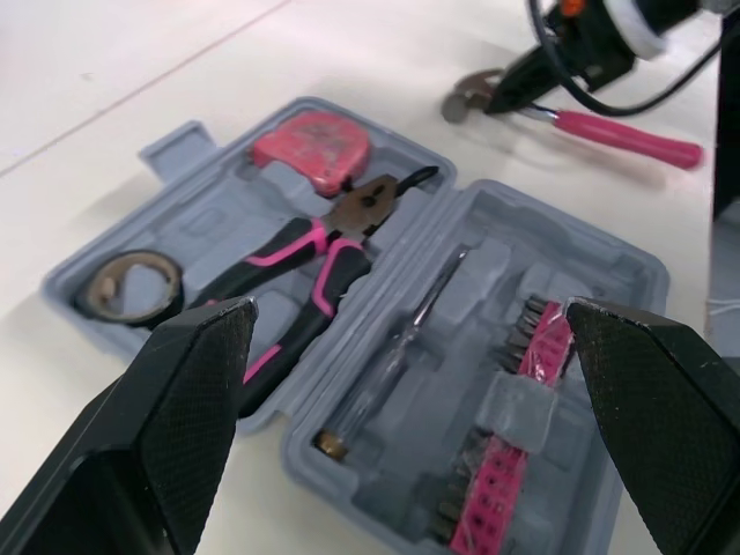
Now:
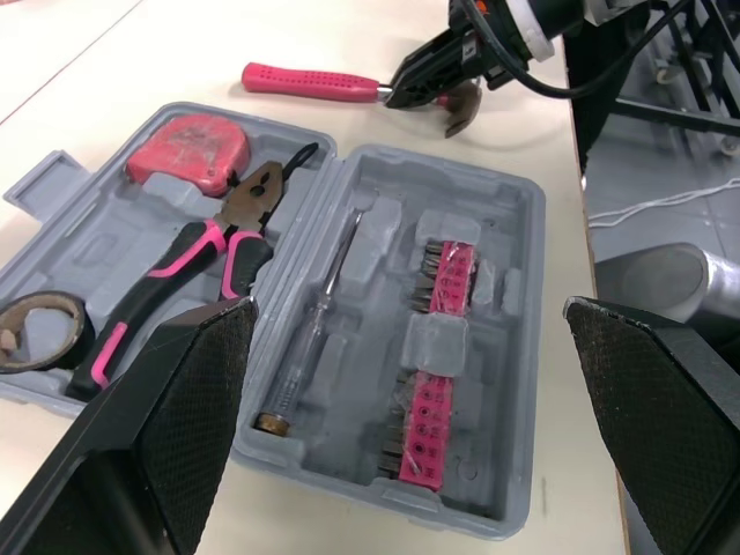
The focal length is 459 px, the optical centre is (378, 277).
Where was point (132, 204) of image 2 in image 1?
[247, 185]
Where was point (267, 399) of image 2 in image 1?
[332, 418]
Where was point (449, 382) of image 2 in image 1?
[524, 456]
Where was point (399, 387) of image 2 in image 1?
[469, 446]
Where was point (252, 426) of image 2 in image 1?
[312, 442]
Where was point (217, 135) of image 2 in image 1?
[342, 138]
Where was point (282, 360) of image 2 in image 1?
[355, 381]
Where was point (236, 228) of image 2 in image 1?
[340, 234]
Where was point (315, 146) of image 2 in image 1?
[434, 169]
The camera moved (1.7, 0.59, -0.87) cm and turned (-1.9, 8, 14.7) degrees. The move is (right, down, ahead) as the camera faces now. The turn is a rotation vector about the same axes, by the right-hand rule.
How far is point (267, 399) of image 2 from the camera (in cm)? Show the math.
In image 1: (332, 418)
Lens distortion: small
Corrected for the turn = (332, 418) rotated by (1.9, -8, -14.7) degrees = (304, 419)
Parallax in x = 304 - 267 = 37 px
Pixels from centre = 304 - 378 = -74 px
Depth = (focal length * move right - pixels from centre * move ahead) / parallax = (459 * 1.7 - (-74) * (-0.87)) / 37 = (780.3 - 64.38) / 37 = 715.92 / 37 = 19.3 cm
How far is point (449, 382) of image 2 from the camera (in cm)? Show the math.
In image 1: (524, 456)
Lens distortion: small
Corrected for the turn = (524, 456) rotated by (1.9, -8, -14.7) degrees = (492, 400)
Parallax in x = 492 - 449 = 43 px
Pixels from centre = 492 - 378 = 114 px
Depth = (focal length * move right - pixels from centre * move ahead) / parallax = (459 * 1.7 - 114 * (-0.87)) / 43 = (780.3 - (-99.18)) / 43 = 879.48 / 43 = 20.5 cm
